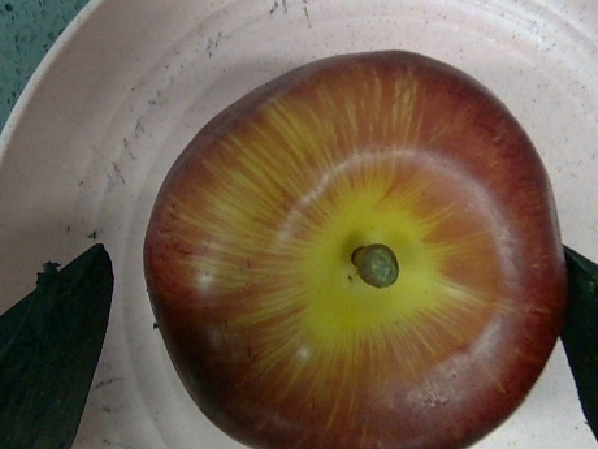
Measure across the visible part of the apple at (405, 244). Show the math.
Actual size: about 6.9 cm
Edges: (173, 361), (547, 174)
Size in pixels = sqrt((547 - 173)^2 + (361 - 174)^2) = 418 px
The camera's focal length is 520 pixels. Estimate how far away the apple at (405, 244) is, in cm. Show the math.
Distance from the camera = focal length * actual size / size in pixels = 520 * 6.9 / 418 = 8.6 cm
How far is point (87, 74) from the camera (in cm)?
13.2
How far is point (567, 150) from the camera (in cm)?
16.2
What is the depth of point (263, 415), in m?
0.079
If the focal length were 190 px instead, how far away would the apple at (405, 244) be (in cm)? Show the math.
Distance from the camera = focal length * actual size / size in pixels = 190 * 6.9 / 418 = 3.1 cm
